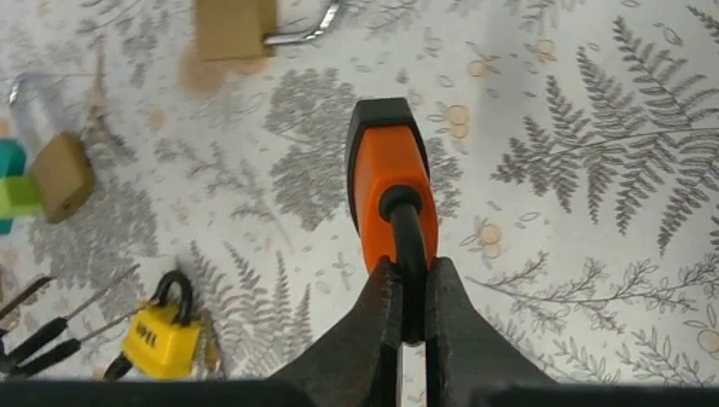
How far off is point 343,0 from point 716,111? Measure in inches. About 8 in apart.
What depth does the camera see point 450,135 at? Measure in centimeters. Approximately 30 cm.
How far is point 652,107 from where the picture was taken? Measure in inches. About 10 in.
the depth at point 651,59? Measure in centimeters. I'd estimate 25 cm.
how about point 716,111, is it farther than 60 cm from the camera Nope
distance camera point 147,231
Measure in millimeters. I'd estimate 433 mm.
